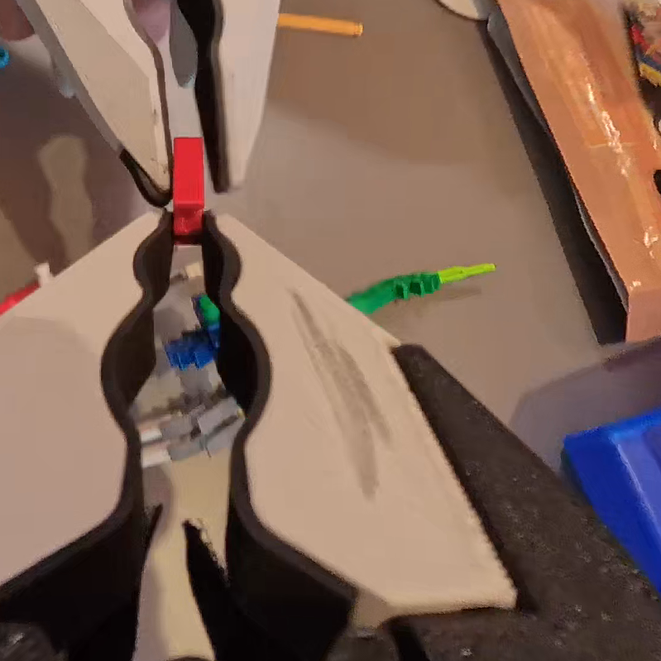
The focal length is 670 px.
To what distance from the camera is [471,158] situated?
35.5 cm

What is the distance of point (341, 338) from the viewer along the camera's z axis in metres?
0.10

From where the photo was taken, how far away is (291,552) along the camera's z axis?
0.231ft

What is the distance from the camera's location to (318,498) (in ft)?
0.25

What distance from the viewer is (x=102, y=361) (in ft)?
0.29

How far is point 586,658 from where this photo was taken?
6.7 cm

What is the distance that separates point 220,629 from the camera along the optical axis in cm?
25.8

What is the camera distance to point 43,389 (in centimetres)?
8.2

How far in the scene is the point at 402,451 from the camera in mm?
84
